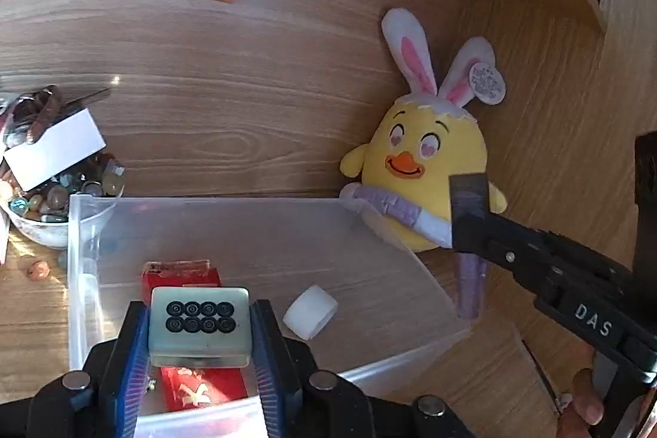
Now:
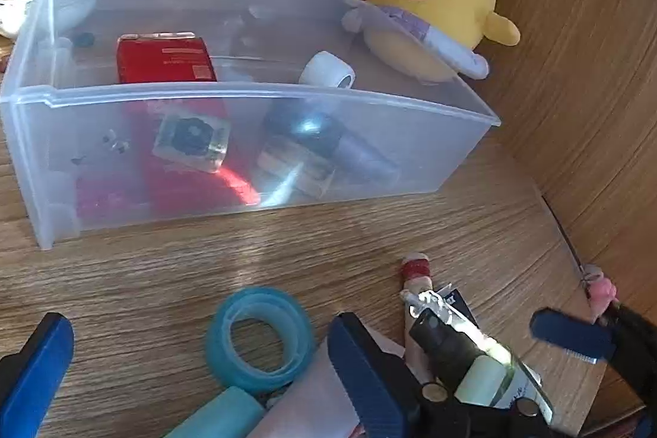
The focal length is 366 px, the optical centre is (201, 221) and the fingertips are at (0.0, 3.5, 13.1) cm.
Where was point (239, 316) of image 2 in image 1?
out of view
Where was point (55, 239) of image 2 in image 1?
out of view
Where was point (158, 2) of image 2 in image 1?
[175, 229]
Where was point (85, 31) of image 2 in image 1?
[107, 236]
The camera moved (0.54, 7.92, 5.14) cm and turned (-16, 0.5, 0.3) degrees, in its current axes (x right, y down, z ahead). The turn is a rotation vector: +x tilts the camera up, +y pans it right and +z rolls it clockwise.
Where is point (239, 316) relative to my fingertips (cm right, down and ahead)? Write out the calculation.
In image 1: out of view, so can't triangulate
Depth by eye ~ 13.3 cm
Right of the camera = (x - centre x) * depth / focal length = (239 - 201) * 13.3 / 366 = 1.4 cm
Down from the camera = (y - centre y) * depth / focal length = (316 - 221) * 13.3 / 366 = 3.5 cm
Offset = (right, down, depth) - fingertips = (1.4, 3.5, 13.3) - (0.0, 3.5, 13.1) = (1.4, 0.0, 0.2) cm
Is that point where the fingertips would close? yes
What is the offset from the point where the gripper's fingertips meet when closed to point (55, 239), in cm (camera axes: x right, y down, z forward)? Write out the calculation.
In image 1: out of view, so can't triangulate
Depth by eye ~ 15.0 cm
Right of the camera ~ -6.3 cm
Down from the camera ~ 0.8 cm
Offset = (right, down, depth) - fingertips = (-6.3, 0.8, 15.0) - (0.0, 3.5, 13.1) = (-6.3, -2.7, 1.9) cm
Is that point where the fingertips would close? no
